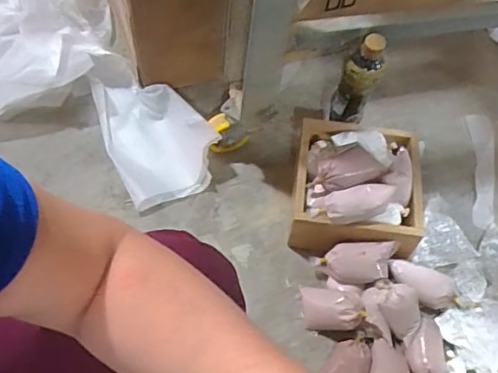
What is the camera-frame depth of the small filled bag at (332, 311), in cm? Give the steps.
Edge pixels: (302, 308), (365, 309)
True size across the line of sight ≈ 8.7 cm
Size in the image = √((365 − 302)² + (309 − 308)²) = 63 px
Focal length ≈ 520 px
Distance = focal length × true size / size in the image = 520 × 8.7 / 63 = 71.8 cm
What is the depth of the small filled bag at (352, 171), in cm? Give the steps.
Edge pixels: (311, 186), (374, 157)
True size across the line of sight ≈ 9.9 cm
Size in the image = √((374 − 311)² + (186 − 157)²) = 69 px
Distance = focal length × true size / size in the image = 520 × 9.9 / 69 = 74.6 cm
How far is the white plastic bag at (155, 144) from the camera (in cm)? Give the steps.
Edge pixels: (152, 85), (152, 207)
True size across the line of sight ≈ 20.3 cm
Size in the image = 207 − 85 = 122 px
Distance = focal length × true size / size in the image = 520 × 20.3 / 122 = 86.5 cm
